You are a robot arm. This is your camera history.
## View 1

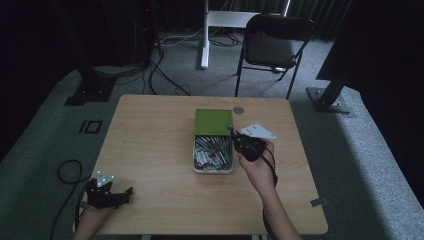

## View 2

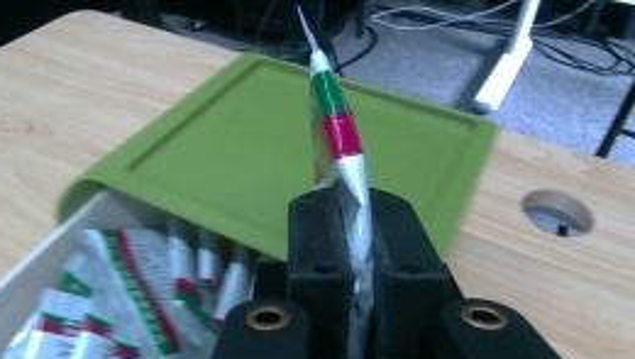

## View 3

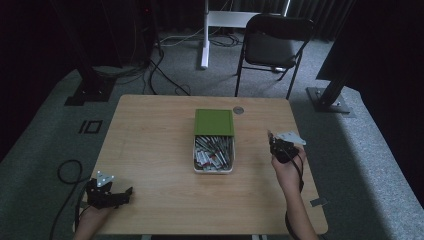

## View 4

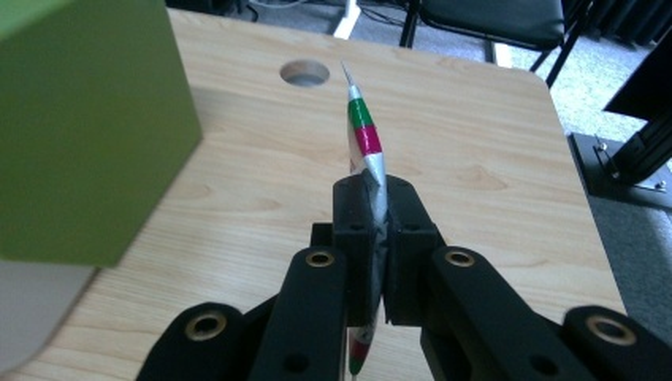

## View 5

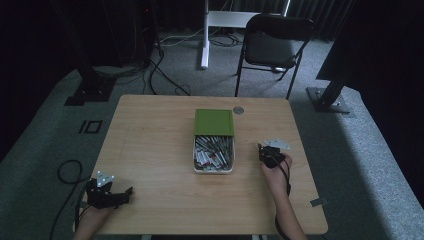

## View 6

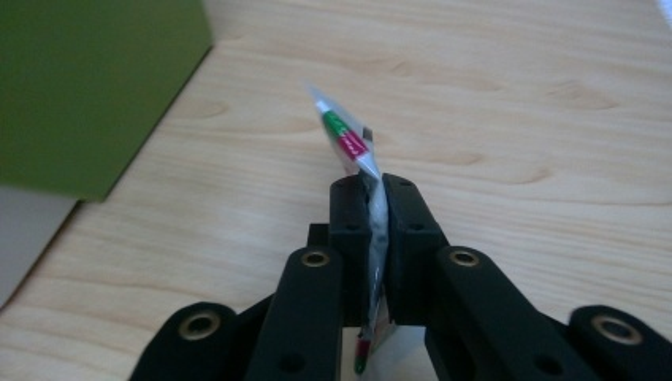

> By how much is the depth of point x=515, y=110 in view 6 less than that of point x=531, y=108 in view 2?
143.3 cm
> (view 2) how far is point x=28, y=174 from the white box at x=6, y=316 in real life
24.7 cm
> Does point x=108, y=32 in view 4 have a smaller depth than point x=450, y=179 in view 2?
Yes
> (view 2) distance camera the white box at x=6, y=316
18.7 cm
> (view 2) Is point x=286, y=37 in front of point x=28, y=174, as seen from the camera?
No
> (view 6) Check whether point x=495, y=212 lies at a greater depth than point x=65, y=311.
Yes
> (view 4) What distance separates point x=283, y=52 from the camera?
37.0 cm
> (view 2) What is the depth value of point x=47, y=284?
20.0 cm
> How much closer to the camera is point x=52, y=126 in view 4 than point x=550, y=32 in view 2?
188.6 cm
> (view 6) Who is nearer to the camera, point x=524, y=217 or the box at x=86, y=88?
The box at x=86, y=88
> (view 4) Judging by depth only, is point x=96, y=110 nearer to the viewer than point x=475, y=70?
Yes
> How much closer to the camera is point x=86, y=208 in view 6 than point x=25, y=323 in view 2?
4.6 cm
